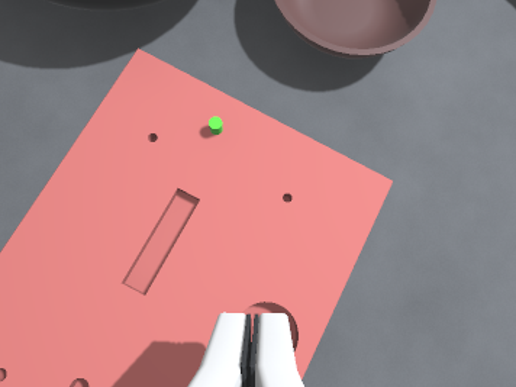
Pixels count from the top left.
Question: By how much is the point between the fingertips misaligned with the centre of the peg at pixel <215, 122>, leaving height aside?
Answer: ~9.1 cm

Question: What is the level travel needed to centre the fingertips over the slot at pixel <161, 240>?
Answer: ~5.4 cm

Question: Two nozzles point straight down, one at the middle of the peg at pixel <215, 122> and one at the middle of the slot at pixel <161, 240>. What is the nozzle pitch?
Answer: ~5.8 cm

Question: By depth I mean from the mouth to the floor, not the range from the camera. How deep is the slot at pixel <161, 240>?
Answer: ~0.5 cm

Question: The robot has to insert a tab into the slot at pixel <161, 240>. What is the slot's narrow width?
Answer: ~1.2 cm

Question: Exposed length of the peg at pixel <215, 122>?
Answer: ~0.7 cm

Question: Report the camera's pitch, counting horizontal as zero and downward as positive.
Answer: ~77°

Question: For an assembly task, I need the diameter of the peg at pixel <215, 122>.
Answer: ~0.6 cm

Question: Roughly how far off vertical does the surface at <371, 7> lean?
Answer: ~90°

